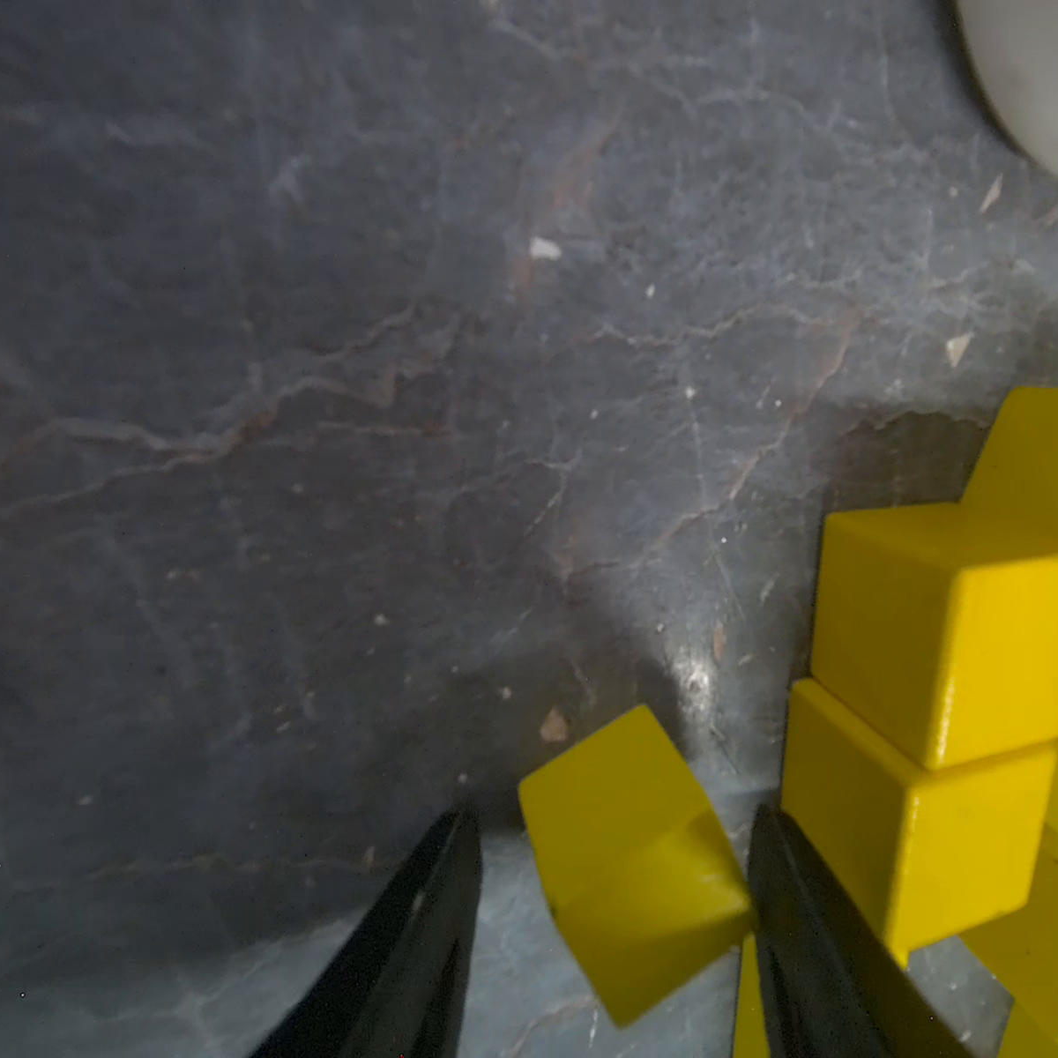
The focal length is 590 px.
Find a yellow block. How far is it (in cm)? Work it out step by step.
Pixel: (636, 881)
Edge pixels: (552, 914), (716, 815)
Size in pixels = sqrt((716 - 552)^2 + (914 - 815)^2) = 192 px
Actual size: about 2.4 cm
Depth = focal length * actual size / size in pixels = 590 * 2.4 / 192 = 7.4 cm
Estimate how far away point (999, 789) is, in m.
0.091
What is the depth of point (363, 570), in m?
0.082
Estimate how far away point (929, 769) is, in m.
0.087
